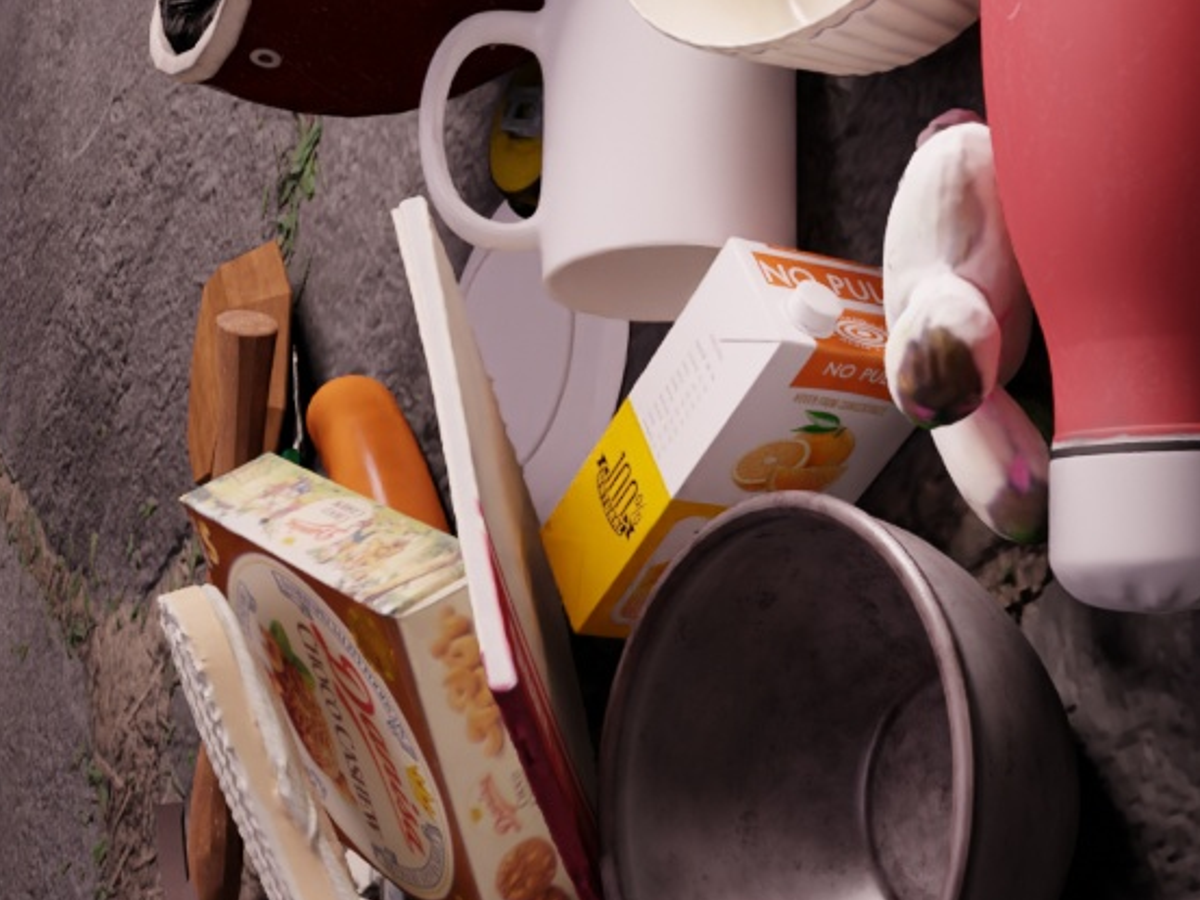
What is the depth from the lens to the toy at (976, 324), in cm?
47.6
